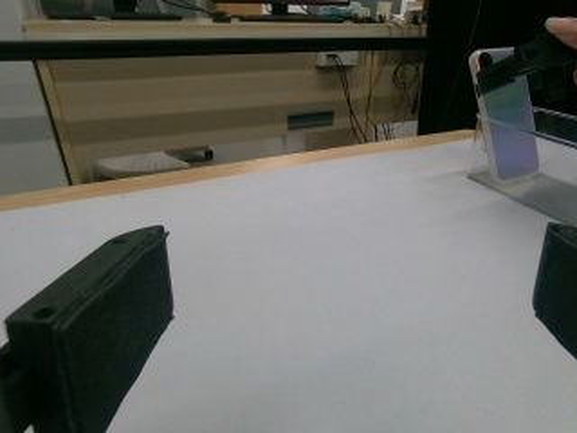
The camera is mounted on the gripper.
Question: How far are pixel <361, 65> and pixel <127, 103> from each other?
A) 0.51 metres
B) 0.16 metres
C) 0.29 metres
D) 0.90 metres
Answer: D)

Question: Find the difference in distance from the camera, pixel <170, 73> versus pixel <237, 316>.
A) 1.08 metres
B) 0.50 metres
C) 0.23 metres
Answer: A)

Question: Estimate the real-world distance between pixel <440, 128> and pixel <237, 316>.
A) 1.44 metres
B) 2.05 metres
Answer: A)

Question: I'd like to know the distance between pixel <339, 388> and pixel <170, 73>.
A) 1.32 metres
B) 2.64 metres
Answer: A)

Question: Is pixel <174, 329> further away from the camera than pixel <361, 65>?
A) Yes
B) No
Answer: B)

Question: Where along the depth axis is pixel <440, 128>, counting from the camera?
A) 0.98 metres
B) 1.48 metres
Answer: B)

